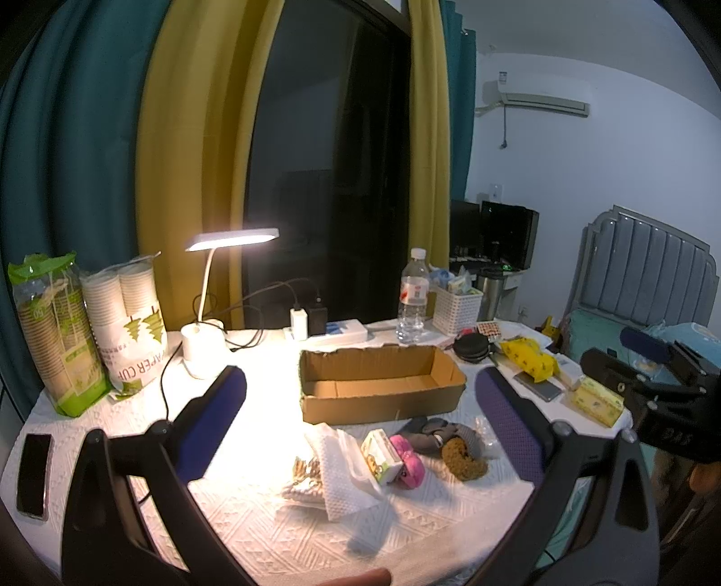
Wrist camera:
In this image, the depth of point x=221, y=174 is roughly 59.9 cm.
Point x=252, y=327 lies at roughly 86.0 cm from the camera.
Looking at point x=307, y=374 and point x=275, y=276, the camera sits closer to point x=307, y=374.
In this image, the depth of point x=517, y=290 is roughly 207.6 cm.
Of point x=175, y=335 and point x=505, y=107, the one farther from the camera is point x=505, y=107.
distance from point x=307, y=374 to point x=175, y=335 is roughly 35.5 cm
